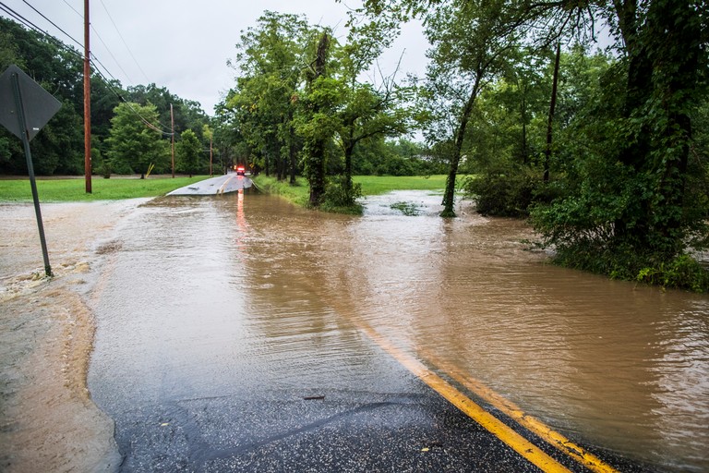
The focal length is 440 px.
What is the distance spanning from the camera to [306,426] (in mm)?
3057

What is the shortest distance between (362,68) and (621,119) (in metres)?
14.5

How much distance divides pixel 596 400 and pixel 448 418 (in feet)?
4.11

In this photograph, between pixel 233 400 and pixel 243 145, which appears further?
pixel 243 145

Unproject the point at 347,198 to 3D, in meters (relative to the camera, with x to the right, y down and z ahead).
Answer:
(-0.32, -1.78, 20.62)

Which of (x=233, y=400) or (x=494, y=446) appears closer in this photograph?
(x=494, y=446)

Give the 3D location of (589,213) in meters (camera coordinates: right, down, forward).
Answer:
(4.21, -0.41, 7.97)

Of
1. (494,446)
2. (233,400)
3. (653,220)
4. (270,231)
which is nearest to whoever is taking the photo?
(494,446)

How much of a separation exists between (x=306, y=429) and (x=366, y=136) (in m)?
19.1

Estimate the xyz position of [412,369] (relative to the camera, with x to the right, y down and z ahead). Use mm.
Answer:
(522, 1199, 4023)

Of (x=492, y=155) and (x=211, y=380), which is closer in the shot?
(x=211, y=380)

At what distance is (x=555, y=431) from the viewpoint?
3.00m

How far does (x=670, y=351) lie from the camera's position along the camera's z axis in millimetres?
4512

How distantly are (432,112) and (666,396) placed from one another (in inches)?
699

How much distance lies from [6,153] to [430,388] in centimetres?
5364

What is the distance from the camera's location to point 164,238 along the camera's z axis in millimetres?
11266

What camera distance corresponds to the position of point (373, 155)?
25.0 metres

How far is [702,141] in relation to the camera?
27.9ft

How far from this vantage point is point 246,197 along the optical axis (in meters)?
27.4

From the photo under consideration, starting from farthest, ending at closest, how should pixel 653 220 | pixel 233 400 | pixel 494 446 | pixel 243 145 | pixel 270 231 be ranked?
1. pixel 243 145
2. pixel 270 231
3. pixel 653 220
4. pixel 233 400
5. pixel 494 446

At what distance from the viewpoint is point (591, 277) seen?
7.88 meters

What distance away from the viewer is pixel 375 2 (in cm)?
948

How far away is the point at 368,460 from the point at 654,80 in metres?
7.30
